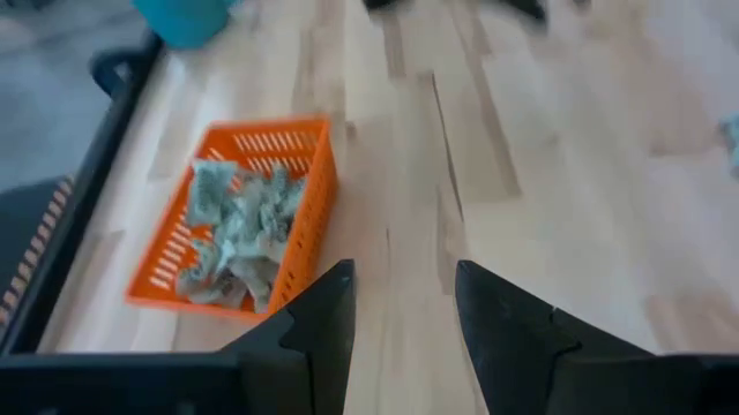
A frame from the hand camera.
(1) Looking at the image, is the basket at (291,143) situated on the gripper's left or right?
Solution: left
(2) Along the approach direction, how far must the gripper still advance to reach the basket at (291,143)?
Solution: 202 mm
